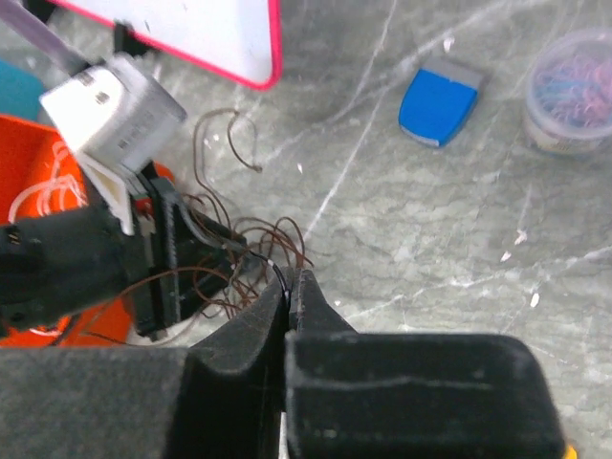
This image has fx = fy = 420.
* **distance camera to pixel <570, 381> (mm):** 246
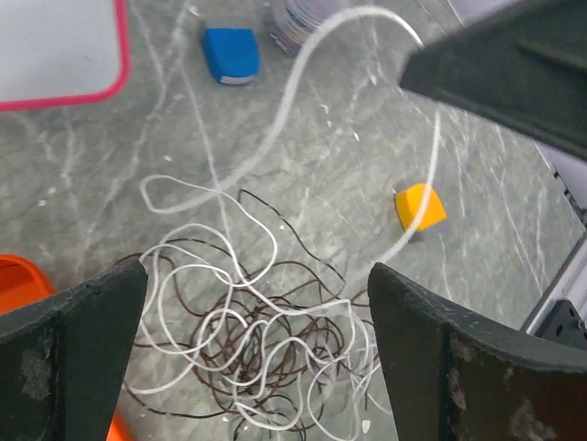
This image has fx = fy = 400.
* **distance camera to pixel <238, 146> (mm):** 334
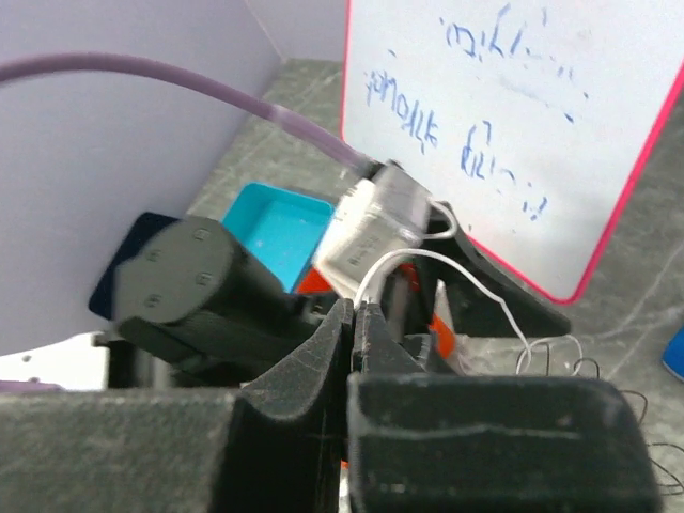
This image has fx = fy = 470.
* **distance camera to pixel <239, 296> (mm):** 220
